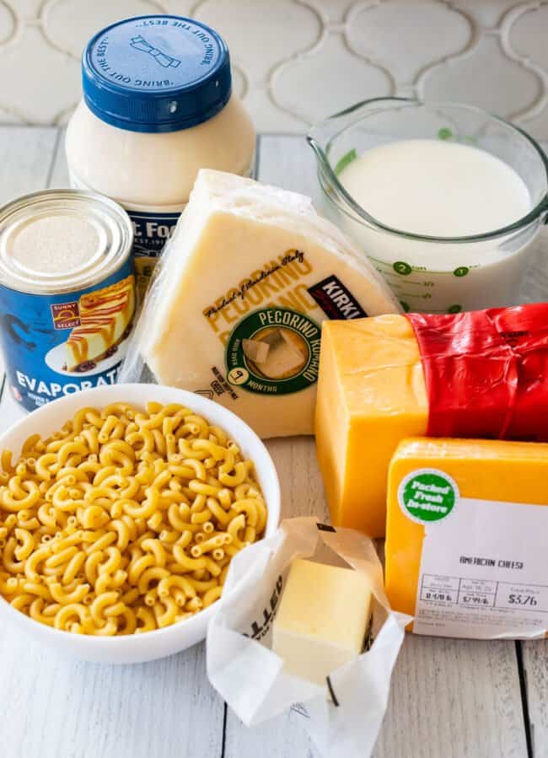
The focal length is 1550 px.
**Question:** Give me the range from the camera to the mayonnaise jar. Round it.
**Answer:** About 0.87 m.

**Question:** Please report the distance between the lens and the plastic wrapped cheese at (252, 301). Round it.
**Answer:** About 0.89 m.

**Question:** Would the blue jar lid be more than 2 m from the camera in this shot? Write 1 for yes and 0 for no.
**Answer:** 0

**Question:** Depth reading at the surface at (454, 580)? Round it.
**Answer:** About 0.82 m.

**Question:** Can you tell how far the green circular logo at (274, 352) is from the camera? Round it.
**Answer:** About 0.91 m.

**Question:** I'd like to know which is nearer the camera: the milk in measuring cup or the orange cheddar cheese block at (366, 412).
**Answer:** The orange cheddar cheese block.

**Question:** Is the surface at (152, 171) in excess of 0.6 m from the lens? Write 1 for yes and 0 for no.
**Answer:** 1

